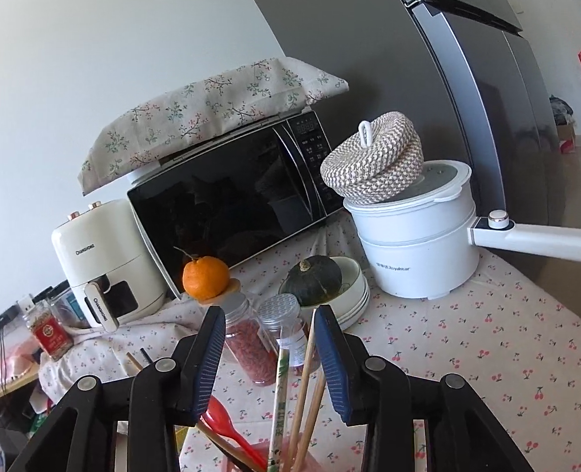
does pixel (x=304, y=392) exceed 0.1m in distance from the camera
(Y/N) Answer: Y
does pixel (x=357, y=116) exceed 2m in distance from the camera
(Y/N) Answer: N
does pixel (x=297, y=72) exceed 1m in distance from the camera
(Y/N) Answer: N
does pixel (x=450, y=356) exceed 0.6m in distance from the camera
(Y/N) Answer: N
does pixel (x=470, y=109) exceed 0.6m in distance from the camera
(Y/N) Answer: N
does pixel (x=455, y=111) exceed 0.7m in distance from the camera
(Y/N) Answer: N
